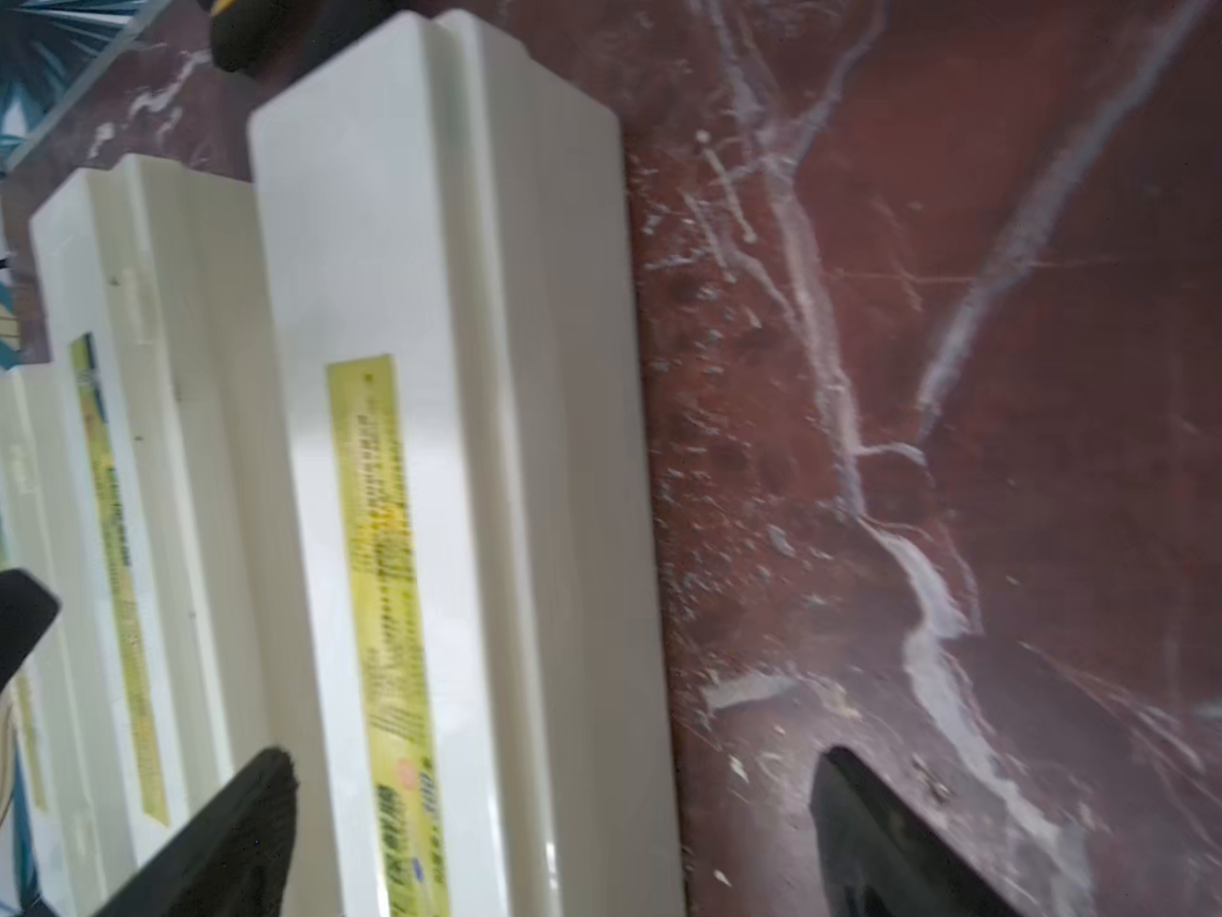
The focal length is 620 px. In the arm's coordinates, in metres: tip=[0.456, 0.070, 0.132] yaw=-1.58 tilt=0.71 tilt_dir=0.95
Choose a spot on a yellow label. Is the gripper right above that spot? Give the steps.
Yellow label: at (113, 528)
Where the gripper would land: (778, 574)
Error right in the picture ≈ -0.270 m
Error up in the picture ≈ -0.007 m (measured parallel to the ground, though from here the point appears above the landing spot)
Picture right, in the arm's axes = (cos(yaw), sin(yaw)) = (cos(-1.58), sin(-1.58)) = (-0.009, -1.000)
Picture up, in the arm's axes = (-sin(yaw), cos(yaw)) = (1.000, -0.009)
Move = error right · picture right + error up · picture up = -0.270 · (-0.009, -1.000) + (-0.007) · (1.000, -0.009) = (-0.005, 0.270) m
Goal = tip + move = (0.456, 0.070) + (-0.005, 0.270) = (0.451, 0.340) m
Distance to move = √((-0.005)² + 0.270²) = 0.270 m
Lined up (within 0.02 m)? 0.270 ≥ 0.02, so no
